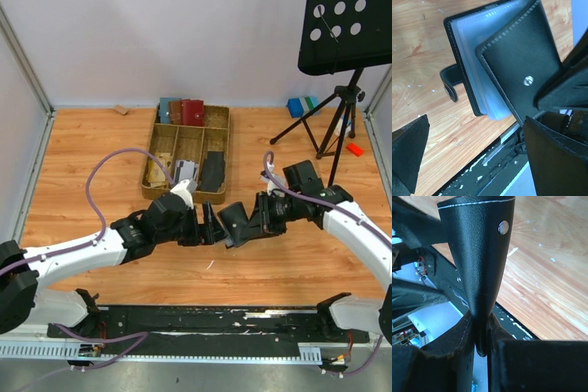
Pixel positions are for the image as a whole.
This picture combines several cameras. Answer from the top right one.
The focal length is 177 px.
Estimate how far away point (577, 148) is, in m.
0.084
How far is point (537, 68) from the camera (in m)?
0.142
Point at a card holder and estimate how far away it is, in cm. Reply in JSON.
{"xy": [513, 61], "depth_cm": 13.1}
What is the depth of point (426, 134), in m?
0.143
